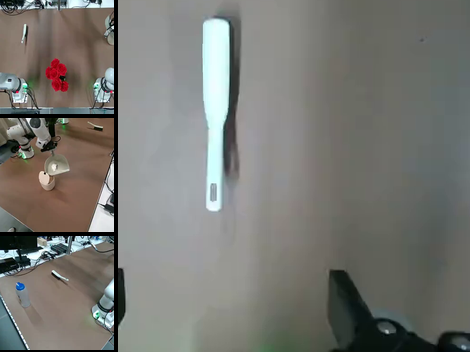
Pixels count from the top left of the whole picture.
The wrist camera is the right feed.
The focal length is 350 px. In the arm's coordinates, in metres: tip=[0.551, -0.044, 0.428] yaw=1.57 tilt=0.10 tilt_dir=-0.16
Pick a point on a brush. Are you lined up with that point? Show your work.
Brush: at (215, 113)
Spot straight below the gripper: (250, 137)
Gap right in the picture ~ -0.050 m
Gap up in the picture ~ 0.042 m
Picture right, in the arm's axes = (cos(yaw), sin(yaw)) = (cos(1.57), sin(1.57)) = (0.001, 1.000)
Picture up, in the arm's axes = (-sin(yaw), cos(yaw)) = (-1.000, 0.001)
Move = gap right * picture right + gap up * picture up = -0.050 * (0.001, 1.000) + 0.042 * (-1.000, 0.001) = (-0.042, -0.050) m
Goal = tip + move = (0.551, -0.044) + (-0.042, -0.050) = (0.509, -0.094) m
Distance to move = sqrt((-0.042)**2 + (-0.050)**2) = 0.065 m
Lined up (within 0.02 m)? 0.065 >= 0.02, so no
